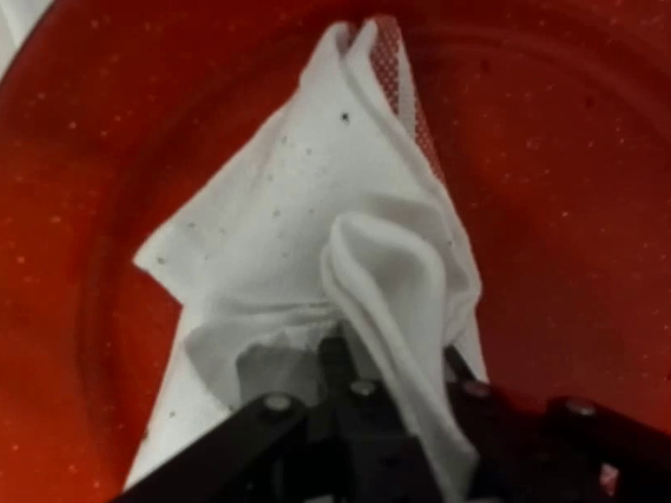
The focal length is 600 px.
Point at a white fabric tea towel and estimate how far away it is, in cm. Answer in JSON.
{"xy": [315, 240], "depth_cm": 14.9}
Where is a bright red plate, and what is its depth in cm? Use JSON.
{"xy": [610, 113], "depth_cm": 16.0}
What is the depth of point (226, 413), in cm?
14.5
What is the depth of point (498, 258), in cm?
17.4
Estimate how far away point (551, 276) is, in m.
0.174
